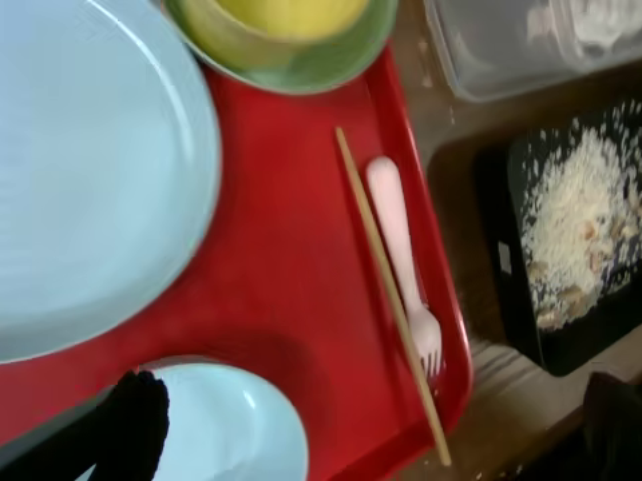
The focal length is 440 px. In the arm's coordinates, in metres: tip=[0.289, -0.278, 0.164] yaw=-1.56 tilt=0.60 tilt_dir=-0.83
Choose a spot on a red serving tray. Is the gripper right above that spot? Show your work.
Red serving tray: pixel (272, 306)
Where the gripper would land: (238, 282)
Error right in the image ≈ 0.019 m
Error up in the image ≈ -0.015 m
Image right, in the arm's axes = (cos(yaw), sin(yaw)) = (cos(-1.56), sin(-1.56)) = (0.011, -1.000)
Image up, in the arm's axes = (-sin(yaw), cos(yaw)) = (1.000, 0.011)
Move = error right * image right + error up * image up = 0.019 * (0.011, -1.000) + (-0.015) * (1.000, 0.011) = (-0.015, -0.019) m
Goal = tip + move = (0.289, -0.278) + (-0.015, -0.019) = (0.274, -0.297) m
Length of the move = sqrt((-0.015)^2 + (-0.019)^2) = 0.024 m
Lined up (within 0.02 m)? 0.024 >= 0.02, so no
